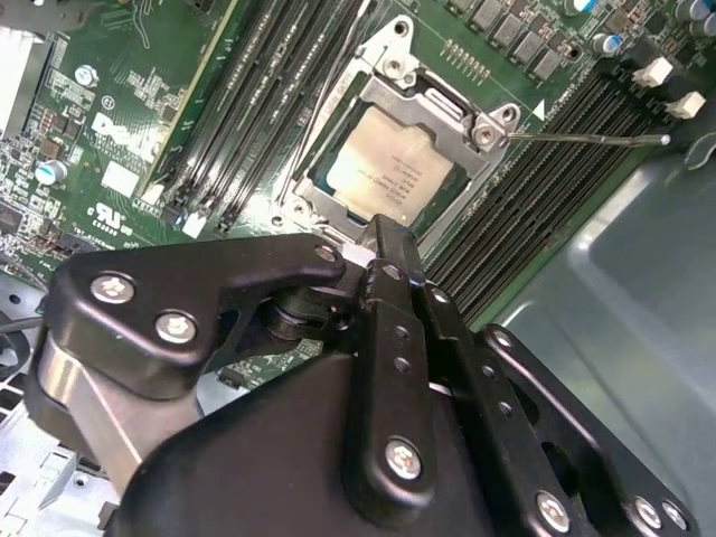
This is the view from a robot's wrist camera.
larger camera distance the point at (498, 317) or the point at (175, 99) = point at (498, 317)
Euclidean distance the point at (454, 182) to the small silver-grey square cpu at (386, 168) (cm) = 3
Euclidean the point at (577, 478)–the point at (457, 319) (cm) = 4
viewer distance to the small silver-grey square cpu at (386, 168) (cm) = 19
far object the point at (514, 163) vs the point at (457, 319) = point at (514, 163)
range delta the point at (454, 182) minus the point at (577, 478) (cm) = 10
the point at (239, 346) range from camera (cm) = 10
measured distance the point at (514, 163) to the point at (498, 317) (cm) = 8
